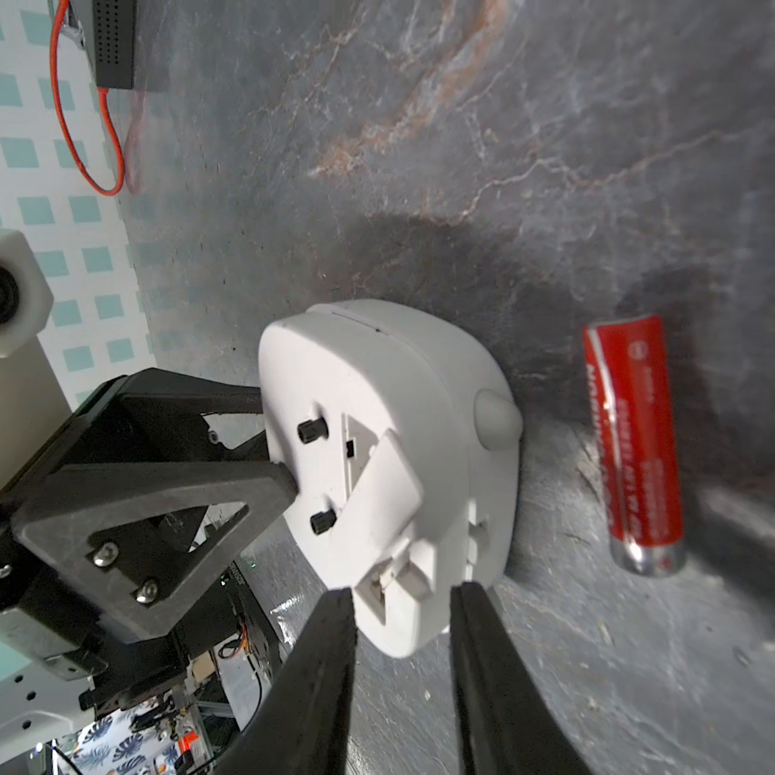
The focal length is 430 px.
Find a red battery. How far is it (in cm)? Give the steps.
Pixel: (628, 369)
Opposite edges: (622, 321), (648, 575)
Span in pixels = √((648 - 622)² + (575 - 321)²) = 255 px
True span ≈ 4.7 cm
Depth = focal length · true span / span in pixels = 430 · 4.7 / 255 = 7.9 cm
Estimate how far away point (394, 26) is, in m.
0.119
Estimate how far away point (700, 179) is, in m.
0.074
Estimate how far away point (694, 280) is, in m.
0.078
